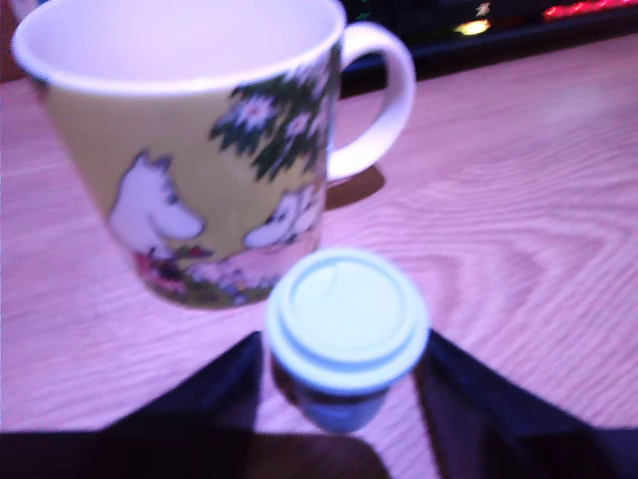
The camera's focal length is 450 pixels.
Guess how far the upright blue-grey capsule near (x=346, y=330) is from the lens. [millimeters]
96 millimeters
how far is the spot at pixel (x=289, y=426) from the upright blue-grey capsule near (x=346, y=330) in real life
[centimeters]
4.2 centimeters
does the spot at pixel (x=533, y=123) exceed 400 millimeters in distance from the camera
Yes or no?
No
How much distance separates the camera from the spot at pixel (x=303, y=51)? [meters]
0.140 meters
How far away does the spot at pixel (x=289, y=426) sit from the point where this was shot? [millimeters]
121 millimeters
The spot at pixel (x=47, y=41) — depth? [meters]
0.114 meters
